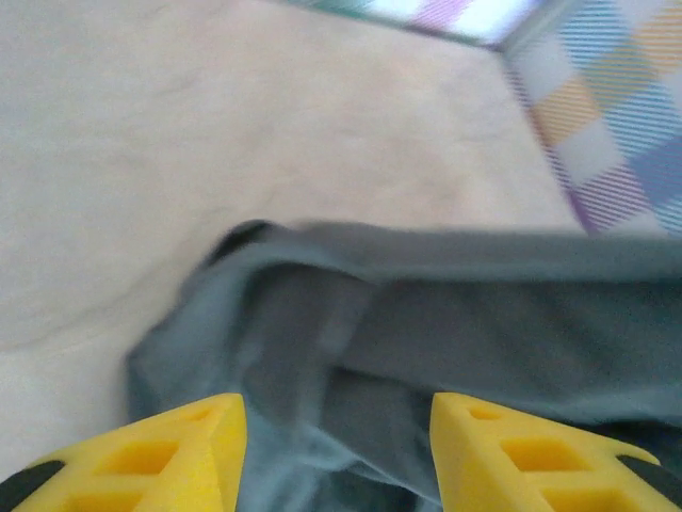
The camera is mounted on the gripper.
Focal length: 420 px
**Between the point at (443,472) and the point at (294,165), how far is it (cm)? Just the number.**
36.6

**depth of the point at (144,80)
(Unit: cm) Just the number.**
36.9

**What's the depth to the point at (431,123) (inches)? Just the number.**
22.2

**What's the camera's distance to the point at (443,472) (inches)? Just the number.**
3.4

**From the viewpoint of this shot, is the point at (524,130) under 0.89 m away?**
Yes

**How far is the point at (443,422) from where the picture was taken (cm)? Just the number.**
8.4

